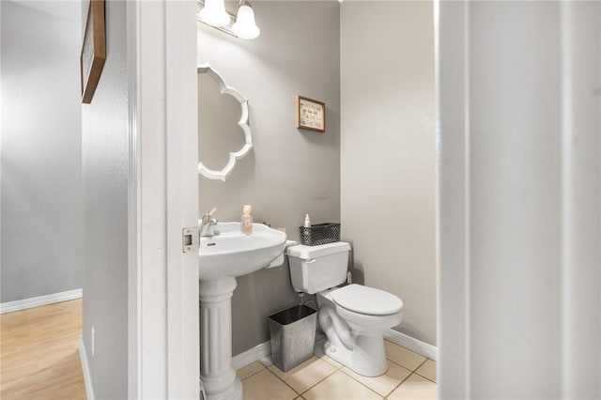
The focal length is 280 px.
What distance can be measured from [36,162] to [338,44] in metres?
2.83

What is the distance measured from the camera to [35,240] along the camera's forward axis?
8.26 ft

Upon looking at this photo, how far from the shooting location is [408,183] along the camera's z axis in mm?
1856

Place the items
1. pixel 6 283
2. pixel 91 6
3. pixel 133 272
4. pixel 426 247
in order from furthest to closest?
pixel 6 283
pixel 426 247
pixel 91 6
pixel 133 272

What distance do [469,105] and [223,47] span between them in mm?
1717

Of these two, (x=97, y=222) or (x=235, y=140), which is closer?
(x=97, y=222)

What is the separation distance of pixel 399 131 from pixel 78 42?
3116 millimetres

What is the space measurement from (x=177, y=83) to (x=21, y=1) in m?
3.05

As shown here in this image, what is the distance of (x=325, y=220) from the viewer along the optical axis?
2.14m

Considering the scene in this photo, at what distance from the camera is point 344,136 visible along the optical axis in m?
2.24

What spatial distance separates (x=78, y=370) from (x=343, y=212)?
77.5 inches

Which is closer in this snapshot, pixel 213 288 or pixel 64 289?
pixel 213 288

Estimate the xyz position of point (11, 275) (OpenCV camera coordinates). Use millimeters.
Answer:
(-2476, 648, 2406)

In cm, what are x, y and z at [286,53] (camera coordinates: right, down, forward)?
(-9, -100, 191)

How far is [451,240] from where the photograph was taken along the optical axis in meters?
0.22

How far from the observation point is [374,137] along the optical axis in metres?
2.04

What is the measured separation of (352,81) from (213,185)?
1.37 metres

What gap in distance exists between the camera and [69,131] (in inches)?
105

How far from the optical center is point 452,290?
0.22 meters

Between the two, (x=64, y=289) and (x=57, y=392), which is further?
(x=64, y=289)

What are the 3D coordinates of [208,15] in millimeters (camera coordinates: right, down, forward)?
(-486, -970, 1475)

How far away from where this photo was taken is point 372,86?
2049 mm

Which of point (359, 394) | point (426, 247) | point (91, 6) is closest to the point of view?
point (91, 6)
